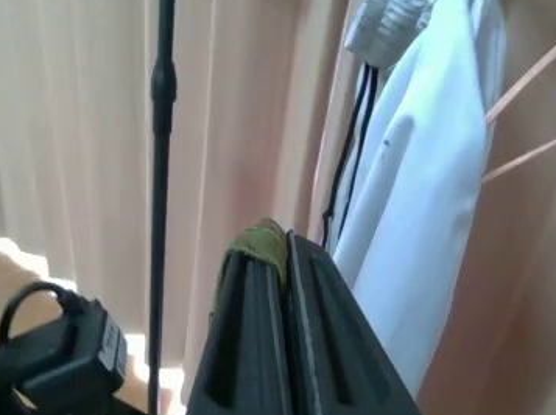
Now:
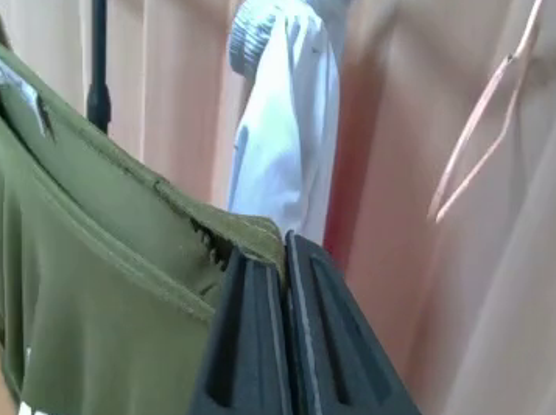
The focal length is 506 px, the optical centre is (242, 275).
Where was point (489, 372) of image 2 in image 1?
out of view
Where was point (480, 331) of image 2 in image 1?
out of view
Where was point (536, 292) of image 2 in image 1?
out of view
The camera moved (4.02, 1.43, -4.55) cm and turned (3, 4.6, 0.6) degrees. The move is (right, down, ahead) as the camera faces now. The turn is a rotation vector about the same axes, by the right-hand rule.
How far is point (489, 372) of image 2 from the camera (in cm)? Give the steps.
Match in image 1: out of view, so can't triangulate
Estimated depth ≈ 59.5 cm
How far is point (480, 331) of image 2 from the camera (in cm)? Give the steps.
Match in image 1: out of view, so can't triangulate
Estimated depth ≈ 58.7 cm
